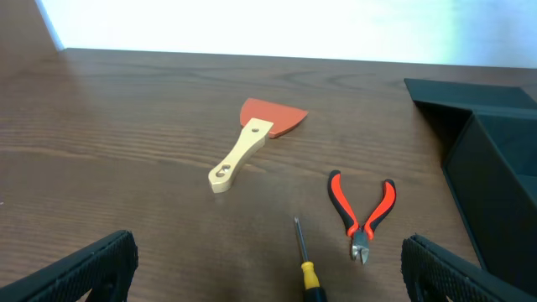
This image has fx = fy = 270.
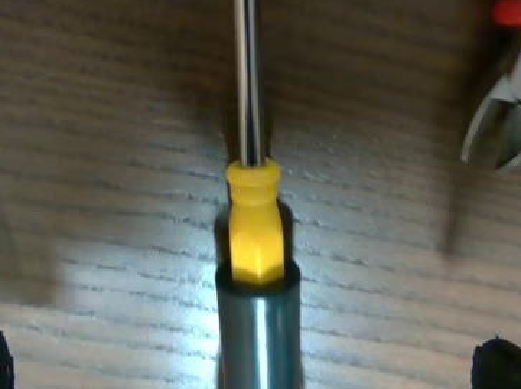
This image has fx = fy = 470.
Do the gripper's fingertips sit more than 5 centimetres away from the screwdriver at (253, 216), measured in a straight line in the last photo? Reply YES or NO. NO.
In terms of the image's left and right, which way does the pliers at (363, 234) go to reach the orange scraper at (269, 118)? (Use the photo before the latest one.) left
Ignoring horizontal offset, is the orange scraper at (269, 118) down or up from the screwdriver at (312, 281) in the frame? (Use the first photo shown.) up
